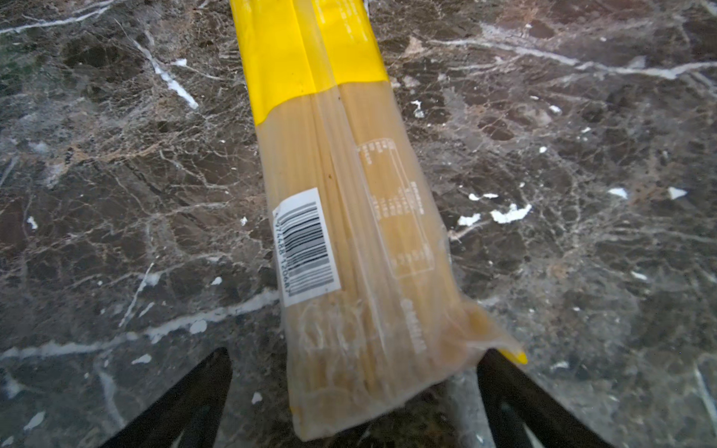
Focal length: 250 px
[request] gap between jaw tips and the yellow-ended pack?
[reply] 21 mm.
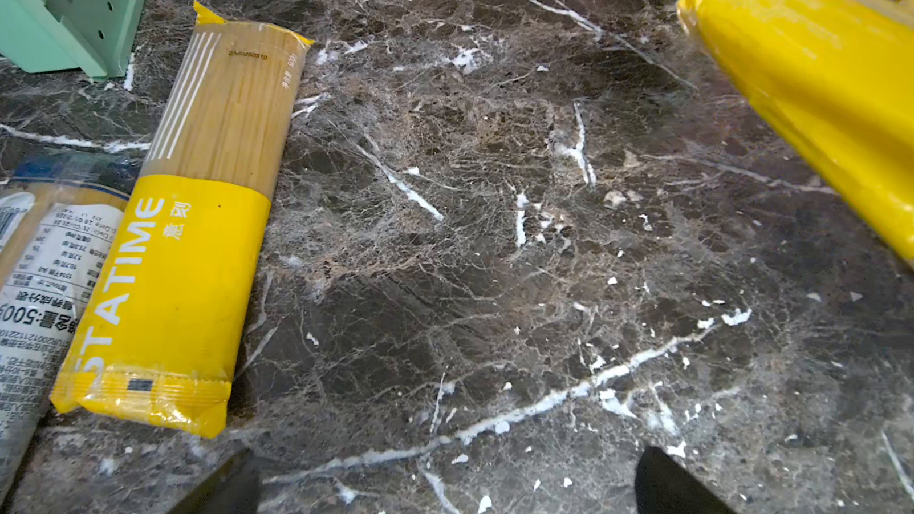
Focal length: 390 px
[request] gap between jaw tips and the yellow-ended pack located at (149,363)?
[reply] 176 mm.
